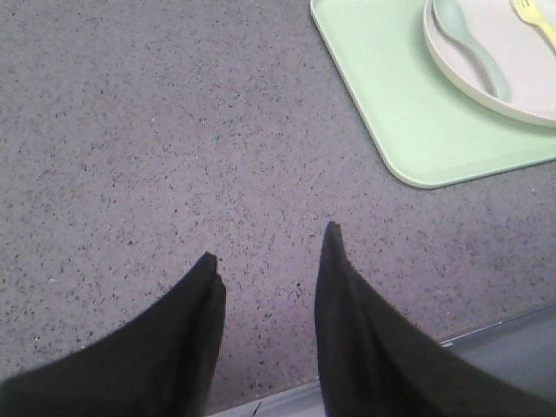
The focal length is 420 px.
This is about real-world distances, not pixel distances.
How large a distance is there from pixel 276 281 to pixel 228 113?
0.529ft

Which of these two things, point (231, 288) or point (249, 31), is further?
point (249, 31)

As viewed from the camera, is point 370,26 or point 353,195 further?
point 370,26

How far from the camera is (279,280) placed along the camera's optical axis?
0.309 m

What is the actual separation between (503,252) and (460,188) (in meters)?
0.061

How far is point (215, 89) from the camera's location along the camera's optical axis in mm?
397

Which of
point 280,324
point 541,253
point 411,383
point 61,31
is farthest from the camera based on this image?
point 61,31

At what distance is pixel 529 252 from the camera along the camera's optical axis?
0.335m

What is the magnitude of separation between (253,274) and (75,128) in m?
0.199

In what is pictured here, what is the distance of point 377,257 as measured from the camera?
0.323m

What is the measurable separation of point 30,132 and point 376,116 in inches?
11.78

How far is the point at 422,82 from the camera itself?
1.366 feet

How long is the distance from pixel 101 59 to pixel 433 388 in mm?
420

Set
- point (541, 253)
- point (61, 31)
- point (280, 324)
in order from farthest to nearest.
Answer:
point (61, 31), point (541, 253), point (280, 324)

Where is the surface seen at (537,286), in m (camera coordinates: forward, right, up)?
(0.321, 0.193, -0.073)

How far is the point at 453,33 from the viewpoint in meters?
0.452

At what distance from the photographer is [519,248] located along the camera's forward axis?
0.336m

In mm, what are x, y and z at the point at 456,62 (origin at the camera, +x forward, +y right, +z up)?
(432, 179, 128)

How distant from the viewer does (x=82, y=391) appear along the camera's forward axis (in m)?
0.059

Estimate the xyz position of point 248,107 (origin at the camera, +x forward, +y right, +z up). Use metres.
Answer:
(0.390, -0.028, 0.075)

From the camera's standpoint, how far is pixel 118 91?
0.388 m

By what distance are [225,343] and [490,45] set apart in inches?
15.55

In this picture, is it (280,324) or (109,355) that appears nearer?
(109,355)
